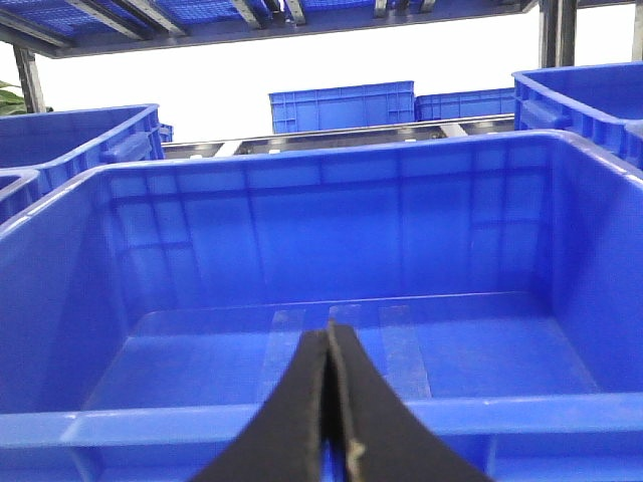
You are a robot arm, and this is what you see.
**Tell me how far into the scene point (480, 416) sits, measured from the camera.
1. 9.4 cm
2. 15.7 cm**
2

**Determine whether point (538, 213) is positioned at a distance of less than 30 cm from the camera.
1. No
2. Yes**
1

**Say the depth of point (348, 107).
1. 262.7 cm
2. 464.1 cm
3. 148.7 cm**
3

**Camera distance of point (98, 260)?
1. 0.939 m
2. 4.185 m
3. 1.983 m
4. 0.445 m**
4

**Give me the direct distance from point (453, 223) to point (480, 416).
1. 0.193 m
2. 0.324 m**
2

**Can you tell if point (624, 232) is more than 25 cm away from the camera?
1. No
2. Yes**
2

